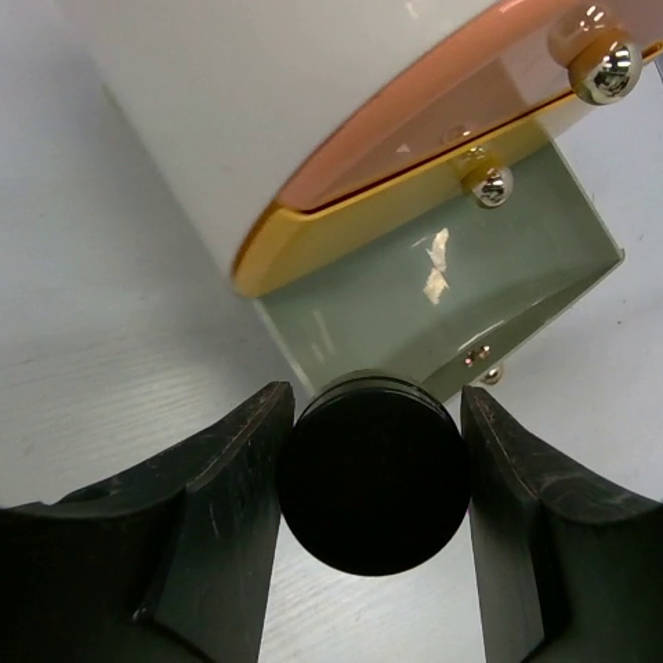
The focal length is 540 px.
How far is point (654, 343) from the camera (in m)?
0.47
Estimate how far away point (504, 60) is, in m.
0.14
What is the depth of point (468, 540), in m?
0.35
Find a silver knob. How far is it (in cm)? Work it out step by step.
Location: (605, 72)
Edge pixels: (586, 49), (628, 91)
Size in pixels = √((628 − 586)² + (91 − 49)²) = 59 px
Physical size ≈ 1.9 cm
Depth = focal length × physical size ÷ size in pixels = 540 × 1.9 ÷ 59 = 17.4 cm
